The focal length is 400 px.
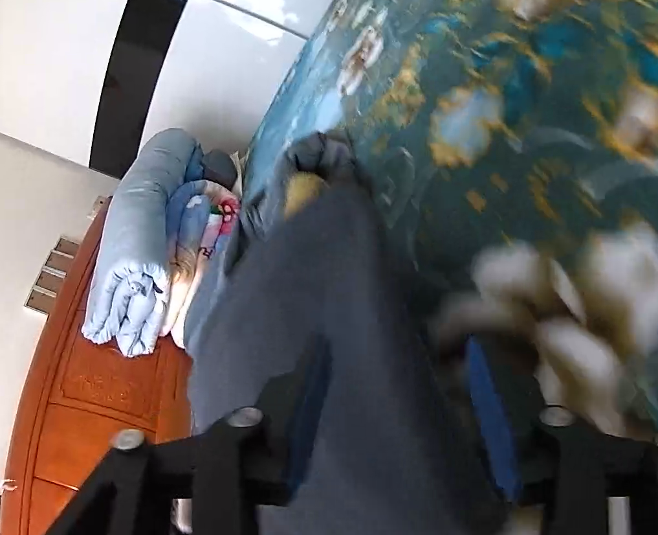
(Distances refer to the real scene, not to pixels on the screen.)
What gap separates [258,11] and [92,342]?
1.44 metres

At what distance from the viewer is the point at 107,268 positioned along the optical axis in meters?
1.02

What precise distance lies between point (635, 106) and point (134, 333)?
1.34 metres

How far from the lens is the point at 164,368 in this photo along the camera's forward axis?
127.4 centimetres

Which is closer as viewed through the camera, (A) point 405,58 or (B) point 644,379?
(B) point 644,379

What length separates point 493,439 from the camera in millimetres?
78

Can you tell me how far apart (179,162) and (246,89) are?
22.46 inches

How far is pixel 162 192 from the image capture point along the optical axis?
1198 millimetres

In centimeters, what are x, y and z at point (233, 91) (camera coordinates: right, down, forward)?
(-46.2, -79.1, 168.7)

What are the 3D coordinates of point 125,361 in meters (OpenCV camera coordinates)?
(-0.701, 0.323, 1.217)

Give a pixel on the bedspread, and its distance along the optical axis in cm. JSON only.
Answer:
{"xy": [656, 87], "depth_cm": 11.7}

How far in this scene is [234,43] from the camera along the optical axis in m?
1.53

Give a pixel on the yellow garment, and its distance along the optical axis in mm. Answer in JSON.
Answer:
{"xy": [300, 186], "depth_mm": 380}

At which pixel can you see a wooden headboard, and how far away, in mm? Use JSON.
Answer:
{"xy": [87, 410], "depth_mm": 1043}

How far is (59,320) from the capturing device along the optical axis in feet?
4.04

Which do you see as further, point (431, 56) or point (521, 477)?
point (431, 56)

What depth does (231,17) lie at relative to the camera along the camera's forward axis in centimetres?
144.8

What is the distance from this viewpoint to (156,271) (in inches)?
40.94

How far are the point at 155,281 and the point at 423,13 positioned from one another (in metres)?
0.96

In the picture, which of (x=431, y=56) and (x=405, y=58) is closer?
(x=431, y=56)
